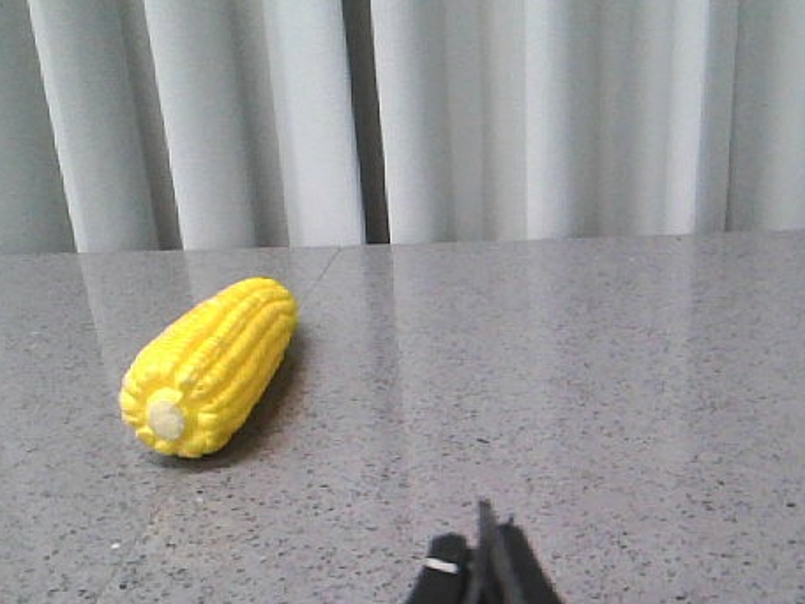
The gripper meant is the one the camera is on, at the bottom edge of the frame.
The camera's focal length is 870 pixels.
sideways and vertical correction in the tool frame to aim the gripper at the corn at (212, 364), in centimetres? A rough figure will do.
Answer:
Shift 11 centimetres left and 6 centimetres down.
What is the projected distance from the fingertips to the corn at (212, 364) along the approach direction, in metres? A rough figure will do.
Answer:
Around 0.24 metres to go.
